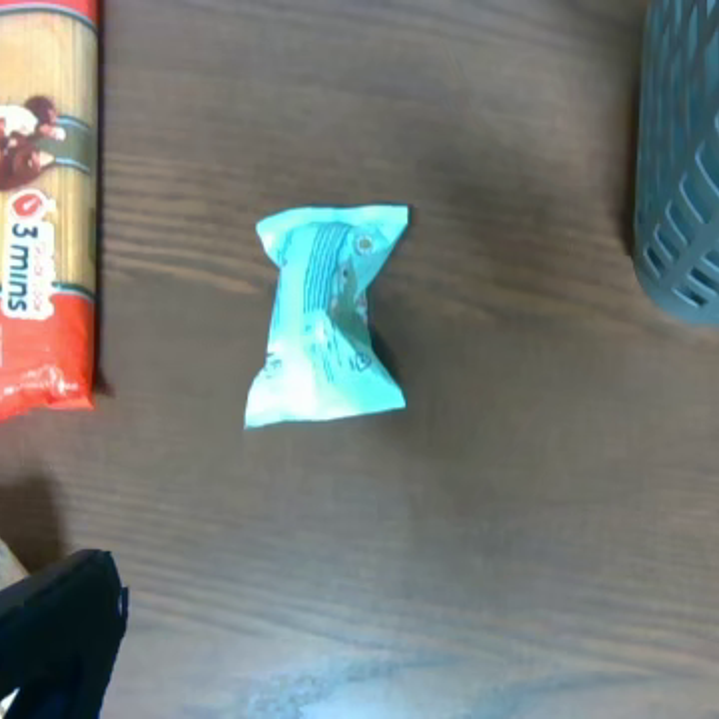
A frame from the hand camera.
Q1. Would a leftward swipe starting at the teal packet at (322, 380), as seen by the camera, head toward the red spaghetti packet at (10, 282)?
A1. yes

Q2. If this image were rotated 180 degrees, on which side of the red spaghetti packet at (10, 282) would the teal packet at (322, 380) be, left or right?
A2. left

